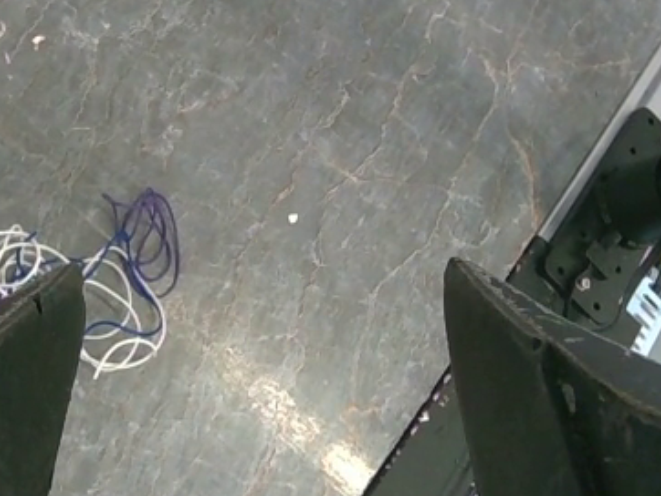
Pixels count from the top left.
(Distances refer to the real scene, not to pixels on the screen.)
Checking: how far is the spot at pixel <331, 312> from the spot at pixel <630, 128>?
32.4 cm

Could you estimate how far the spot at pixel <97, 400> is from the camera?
41.4 cm

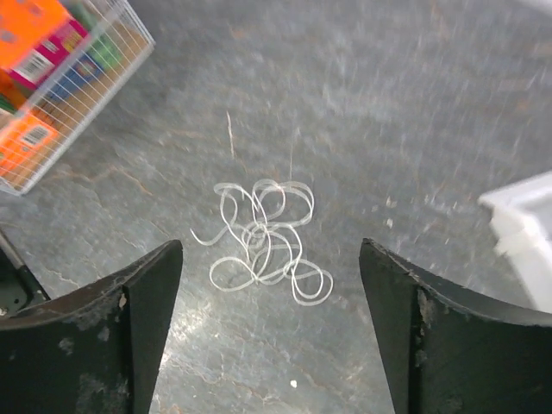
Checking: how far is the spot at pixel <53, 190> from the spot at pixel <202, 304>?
27.8 cm

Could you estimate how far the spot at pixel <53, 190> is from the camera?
47.1 cm

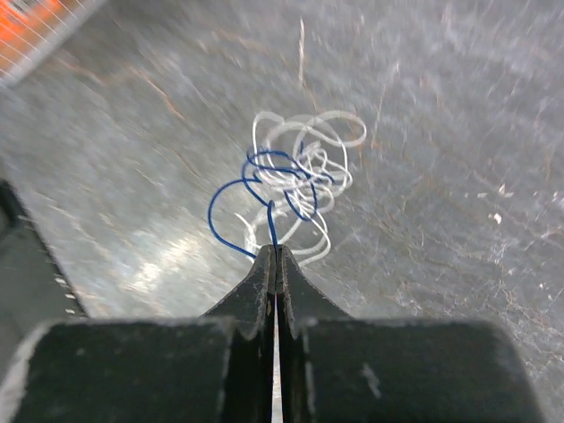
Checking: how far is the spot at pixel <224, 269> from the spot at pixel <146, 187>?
11.1 cm

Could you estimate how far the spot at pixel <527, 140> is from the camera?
30.2 cm

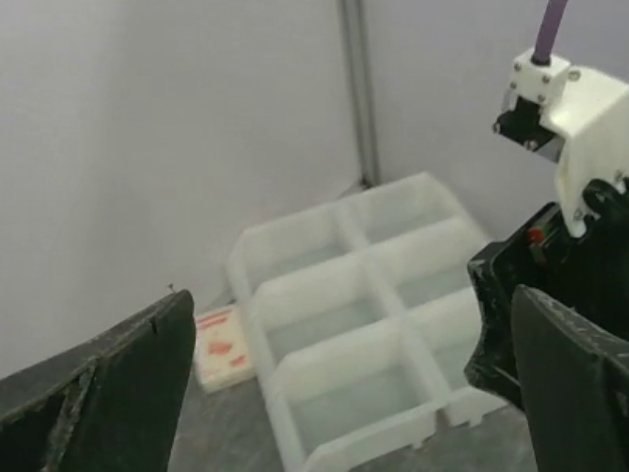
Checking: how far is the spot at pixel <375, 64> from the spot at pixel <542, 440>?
84.4 cm

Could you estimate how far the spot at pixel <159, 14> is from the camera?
67.3 cm

